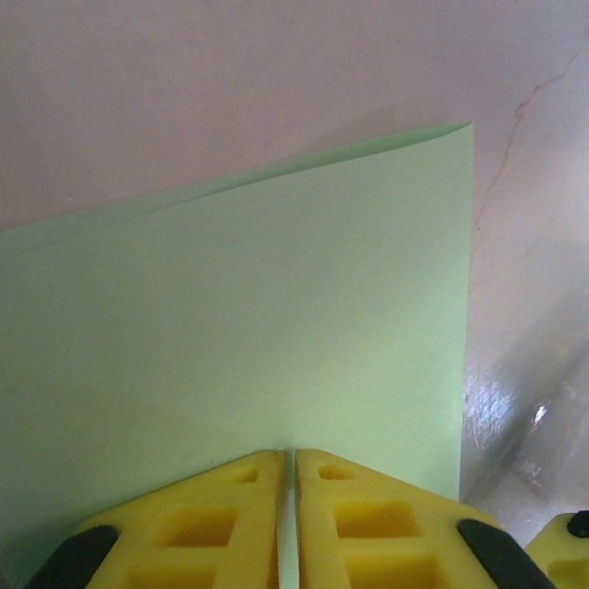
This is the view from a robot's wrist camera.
How far should the hand move laterally to line up with the sheet seen at 228,333 in cm? Round it.
1 centimetre to the left
